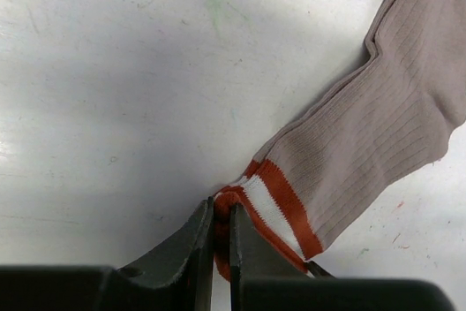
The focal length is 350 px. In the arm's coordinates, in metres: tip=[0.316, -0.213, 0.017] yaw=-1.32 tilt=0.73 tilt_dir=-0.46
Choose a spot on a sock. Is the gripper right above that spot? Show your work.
Sock: pixel (387, 125)
Going straight down, the gripper lands at: (215, 201)
Gap right in the image: about 0.104 m
Gap up in the image: about 0.025 m
Image right, in the arm's axes = (cos(yaw), sin(yaw)) = (cos(-1.32), sin(-1.32)) = (0.248, -0.969)
Image up, in the arm's axes = (-sin(yaw), cos(yaw)) = (0.969, 0.248)
Move = gap right * image right + gap up * image up = 0.104 * (0.248, -0.969) + 0.025 * (0.969, 0.248) = (0.050, -0.095) m
Target = tip + move = (0.316, -0.213) + (0.050, -0.095) = (0.366, -0.308) m
Distance to move = sqrt(0.050^2 + (-0.095)^2) = 0.107 m
Lined up (within 0.02 m)? 0.107 >= 0.02, so no
